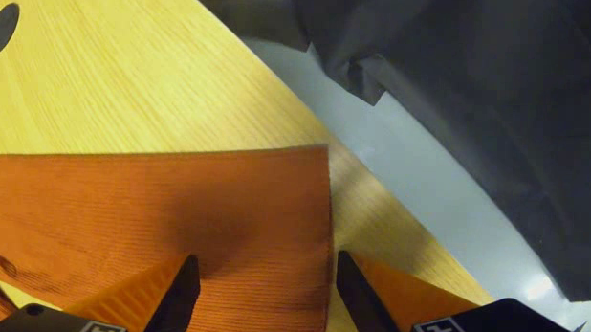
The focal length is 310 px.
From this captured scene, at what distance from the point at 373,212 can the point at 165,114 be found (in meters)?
0.118

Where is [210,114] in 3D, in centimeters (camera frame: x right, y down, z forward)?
(-4.1, -2.8, 14.3)

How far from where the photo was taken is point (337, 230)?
0.475 feet

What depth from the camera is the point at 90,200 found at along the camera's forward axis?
0.500ft

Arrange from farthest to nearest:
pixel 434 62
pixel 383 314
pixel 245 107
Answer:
pixel 434 62
pixel 245 107
pixel 383 314

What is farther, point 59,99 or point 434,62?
point 434,62

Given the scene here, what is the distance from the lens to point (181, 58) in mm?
142

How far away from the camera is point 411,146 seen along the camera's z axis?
0.787m

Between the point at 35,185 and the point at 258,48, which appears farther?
the point at 258,48

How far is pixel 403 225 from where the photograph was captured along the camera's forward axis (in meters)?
0.143

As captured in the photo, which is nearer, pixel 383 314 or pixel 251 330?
pixel 383 314

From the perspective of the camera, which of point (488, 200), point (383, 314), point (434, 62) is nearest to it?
point (383, 314)

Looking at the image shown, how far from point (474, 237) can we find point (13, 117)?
1026mm

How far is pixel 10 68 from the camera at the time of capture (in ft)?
0.494

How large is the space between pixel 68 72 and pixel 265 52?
728mm

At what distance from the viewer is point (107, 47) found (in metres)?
0.144

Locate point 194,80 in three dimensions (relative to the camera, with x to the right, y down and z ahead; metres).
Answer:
(-0.051, -0.048, 0.143)

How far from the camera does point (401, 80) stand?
63.9 cm

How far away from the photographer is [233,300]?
5.90 inches

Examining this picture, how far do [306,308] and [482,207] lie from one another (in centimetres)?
82.9

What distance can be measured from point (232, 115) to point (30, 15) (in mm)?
208

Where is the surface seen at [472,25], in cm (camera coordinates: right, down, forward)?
(27.8, -22.6, 36.3)

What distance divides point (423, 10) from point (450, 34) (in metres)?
0.066
